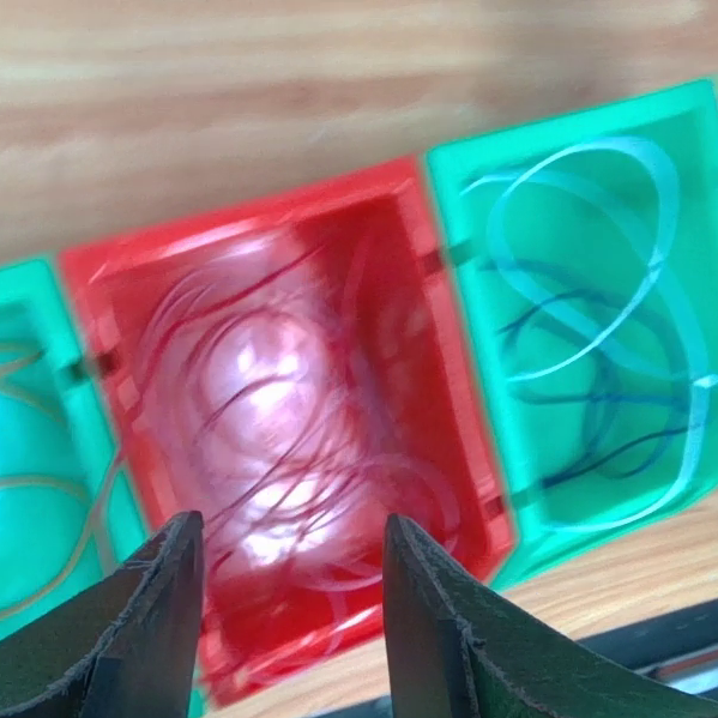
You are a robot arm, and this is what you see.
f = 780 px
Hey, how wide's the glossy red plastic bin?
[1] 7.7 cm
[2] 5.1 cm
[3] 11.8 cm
[3] 11.8 cm
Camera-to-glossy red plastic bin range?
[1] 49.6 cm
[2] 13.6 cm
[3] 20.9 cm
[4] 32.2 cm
[4] 32.2 cm
